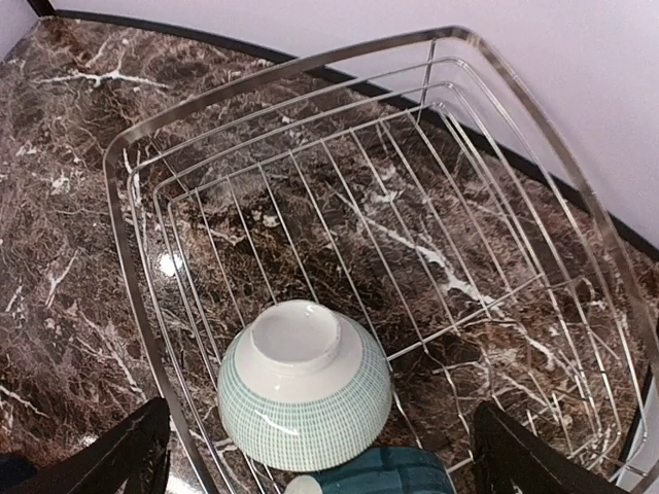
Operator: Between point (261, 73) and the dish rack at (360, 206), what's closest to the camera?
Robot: point (261, 73)
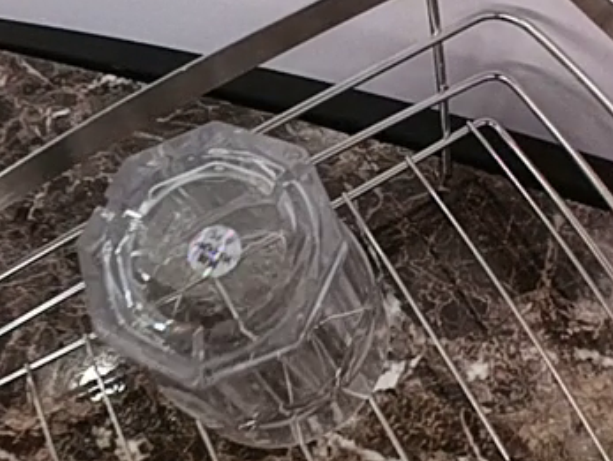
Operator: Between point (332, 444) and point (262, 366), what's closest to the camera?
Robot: point (262, 366)
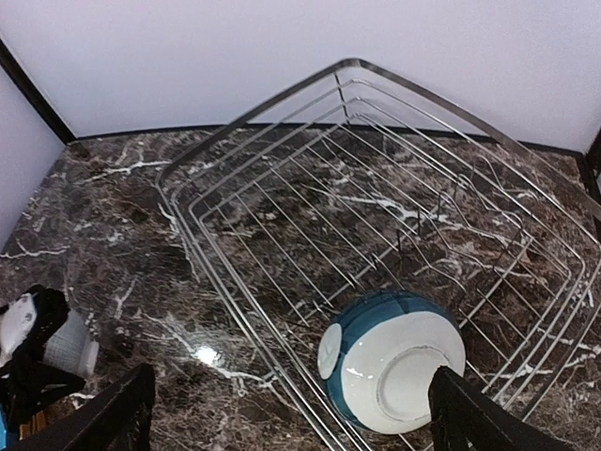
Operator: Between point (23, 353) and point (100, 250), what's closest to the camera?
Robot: point (23, 353)
